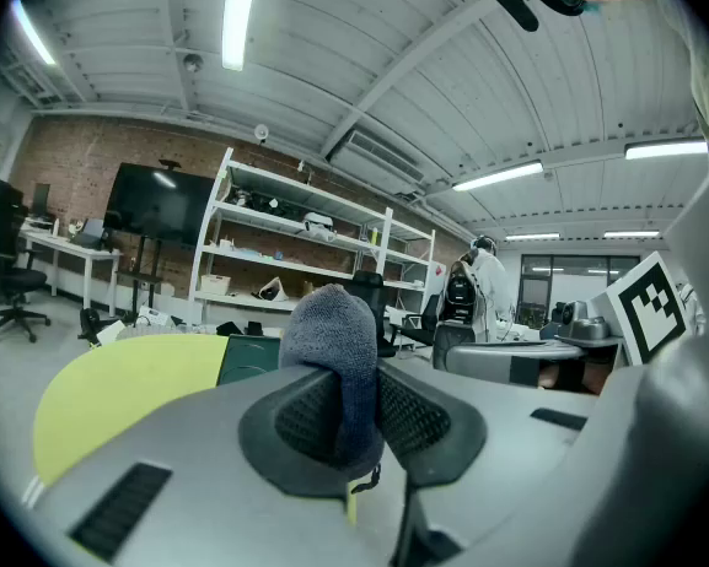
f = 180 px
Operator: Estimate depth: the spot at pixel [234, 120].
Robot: Somewhere near 1.895 m.
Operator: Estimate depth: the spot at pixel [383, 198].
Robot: Somewhere near 3.255 m.
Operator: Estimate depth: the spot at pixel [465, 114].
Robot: Somewhere near 1.439 m.
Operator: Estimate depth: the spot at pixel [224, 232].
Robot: Somewhere near 2.057 m.
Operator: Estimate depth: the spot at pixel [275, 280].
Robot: Somewhere near 1.946 m.
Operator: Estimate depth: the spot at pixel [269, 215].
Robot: Somewhere near 1.725 m.
